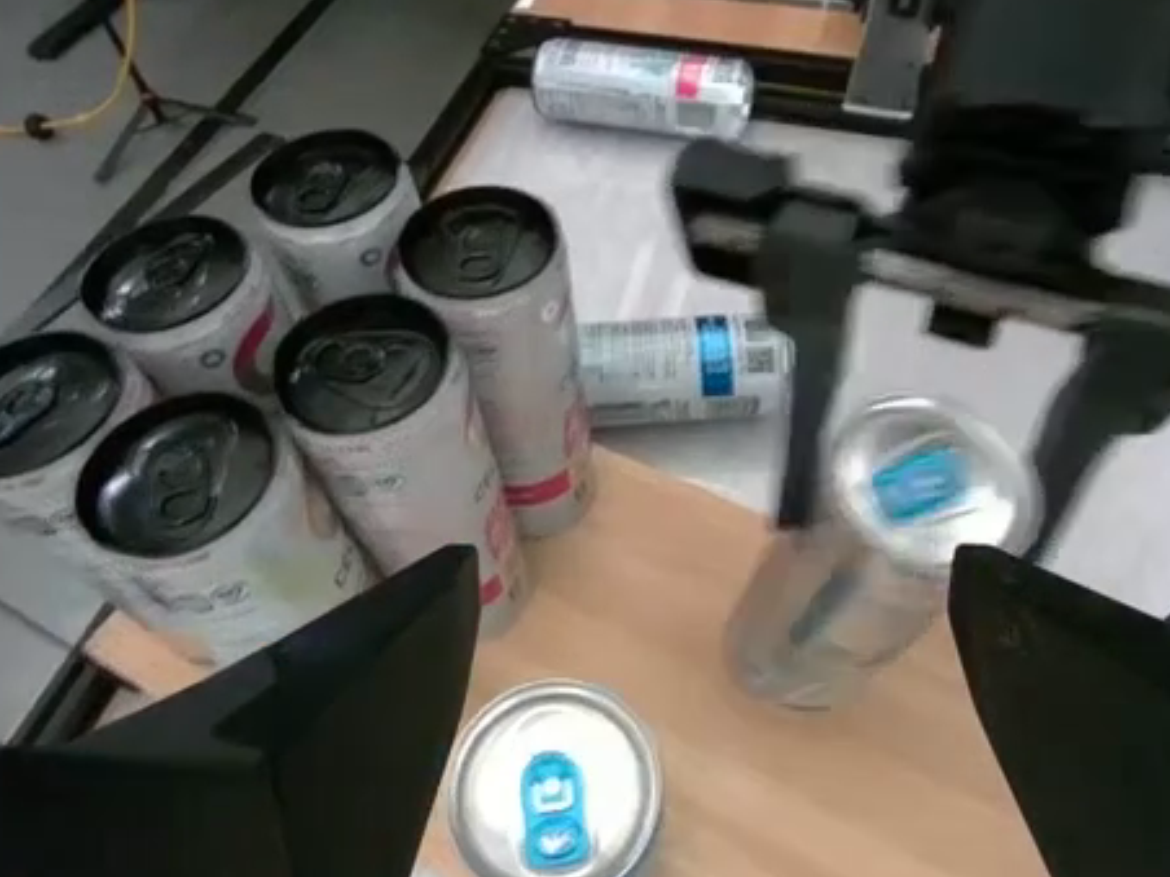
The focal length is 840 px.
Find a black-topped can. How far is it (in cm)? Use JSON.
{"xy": [236, 562], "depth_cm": 22.2}
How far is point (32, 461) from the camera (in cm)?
23.0
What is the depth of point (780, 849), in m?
0.299
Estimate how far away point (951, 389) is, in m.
0.479
